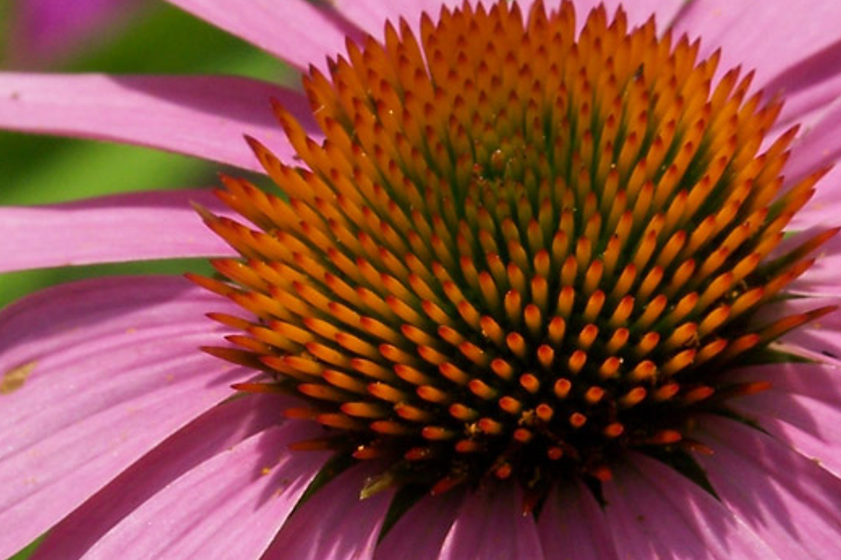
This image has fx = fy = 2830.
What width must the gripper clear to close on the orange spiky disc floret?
3.7 cm
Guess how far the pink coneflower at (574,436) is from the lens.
17.0 cm
